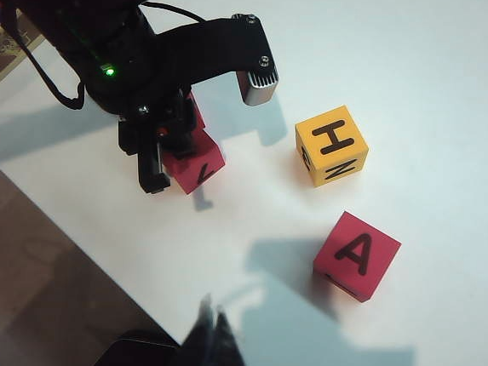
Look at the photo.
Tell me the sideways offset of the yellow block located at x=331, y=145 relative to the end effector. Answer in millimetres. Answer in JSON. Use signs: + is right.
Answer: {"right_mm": 77}
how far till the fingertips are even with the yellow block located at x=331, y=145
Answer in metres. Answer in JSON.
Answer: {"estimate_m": 0.246}
